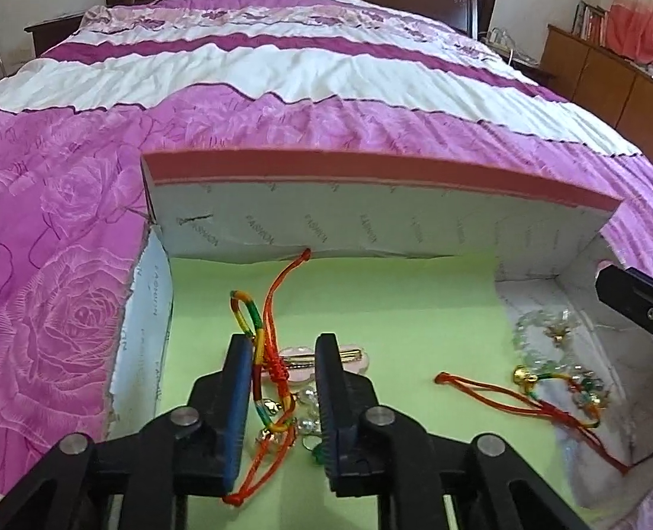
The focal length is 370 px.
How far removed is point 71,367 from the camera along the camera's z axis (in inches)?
5.35

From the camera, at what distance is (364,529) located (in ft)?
0.385

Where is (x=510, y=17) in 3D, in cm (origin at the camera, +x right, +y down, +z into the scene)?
(113.7, -141.5, 156.6)

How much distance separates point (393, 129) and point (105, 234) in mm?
295

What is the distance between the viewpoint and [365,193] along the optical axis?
0.514ft

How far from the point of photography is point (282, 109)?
36.2 centimetres

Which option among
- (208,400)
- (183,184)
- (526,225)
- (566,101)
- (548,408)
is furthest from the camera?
(566,101)

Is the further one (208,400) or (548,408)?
(548,408)

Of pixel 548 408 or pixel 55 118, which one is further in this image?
pixel 55 118

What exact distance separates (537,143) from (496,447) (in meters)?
0.542

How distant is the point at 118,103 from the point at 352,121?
0.274 meters

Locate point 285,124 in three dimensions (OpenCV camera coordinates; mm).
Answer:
(-37, -136, 331)

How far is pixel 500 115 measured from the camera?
526 mm

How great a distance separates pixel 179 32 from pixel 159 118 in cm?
65.2

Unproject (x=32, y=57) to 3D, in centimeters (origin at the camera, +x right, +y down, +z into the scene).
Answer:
(-160.9, -118.6, 128.8)

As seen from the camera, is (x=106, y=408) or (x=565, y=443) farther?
(x=565, y=443)

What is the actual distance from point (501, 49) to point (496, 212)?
187.2 centimetres

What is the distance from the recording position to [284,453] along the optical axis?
0.133 meters

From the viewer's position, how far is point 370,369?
0.169 metres

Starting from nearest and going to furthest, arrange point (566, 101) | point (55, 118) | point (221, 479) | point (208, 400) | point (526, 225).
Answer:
1. point (221, 479)
2. point (208, 400)
3. point (526, 225)
4. point (55, 118)
5. point (566, 101)

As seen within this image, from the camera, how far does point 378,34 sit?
0.865 meters

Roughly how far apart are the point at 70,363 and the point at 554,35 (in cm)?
258.7

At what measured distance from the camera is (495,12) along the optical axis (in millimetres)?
1543
